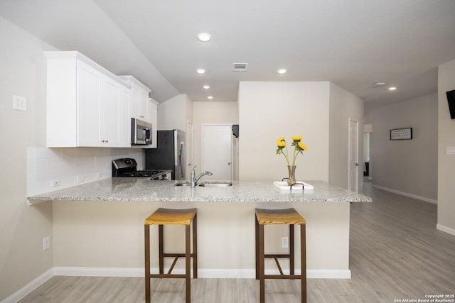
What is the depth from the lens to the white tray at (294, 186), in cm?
211.7
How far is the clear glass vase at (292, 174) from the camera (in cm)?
219.1
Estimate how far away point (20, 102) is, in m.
1.927
